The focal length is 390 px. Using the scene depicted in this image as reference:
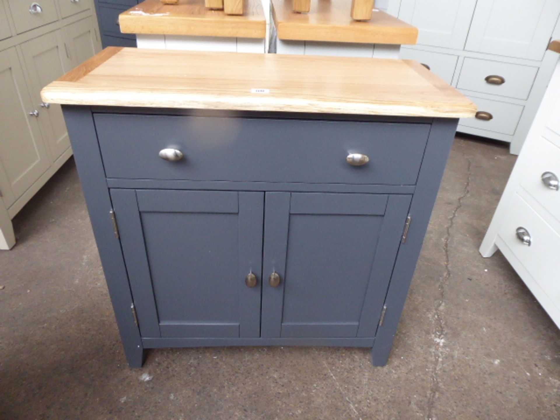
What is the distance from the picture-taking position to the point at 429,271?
1616 mm

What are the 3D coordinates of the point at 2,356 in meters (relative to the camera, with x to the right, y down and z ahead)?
(-0.85, 0.45, 1.20)

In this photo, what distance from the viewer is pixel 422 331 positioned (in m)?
1.35

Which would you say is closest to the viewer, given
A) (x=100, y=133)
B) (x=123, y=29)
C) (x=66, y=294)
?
(x=100, y=133)

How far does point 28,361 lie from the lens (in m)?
1.19

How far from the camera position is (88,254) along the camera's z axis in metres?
1.61

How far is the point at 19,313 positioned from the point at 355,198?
1214 millimetres

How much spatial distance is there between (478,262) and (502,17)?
1.53 meters

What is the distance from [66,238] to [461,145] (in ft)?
7.93

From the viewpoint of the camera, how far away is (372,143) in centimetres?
82

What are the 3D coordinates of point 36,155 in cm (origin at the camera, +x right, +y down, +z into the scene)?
(-109, -24, 176)

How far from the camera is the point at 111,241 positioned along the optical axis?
93 cm

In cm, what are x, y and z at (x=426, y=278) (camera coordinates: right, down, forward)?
(59, 28, 158)

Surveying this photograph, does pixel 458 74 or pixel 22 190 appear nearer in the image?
pixel 22 190

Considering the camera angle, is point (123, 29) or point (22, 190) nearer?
point (123, 29)

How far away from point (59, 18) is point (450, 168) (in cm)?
224

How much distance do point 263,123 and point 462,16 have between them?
2.20 m

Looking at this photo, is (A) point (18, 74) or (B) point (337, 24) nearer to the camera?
(B) point (337, 24)

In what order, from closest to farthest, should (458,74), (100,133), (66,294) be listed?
(100,133) → (66,294) → (458,74)

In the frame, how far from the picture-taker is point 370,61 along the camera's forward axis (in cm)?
108

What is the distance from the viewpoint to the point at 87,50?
7.27 feet

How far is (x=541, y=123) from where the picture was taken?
1.37 meters

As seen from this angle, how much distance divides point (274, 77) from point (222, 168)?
0.81ft
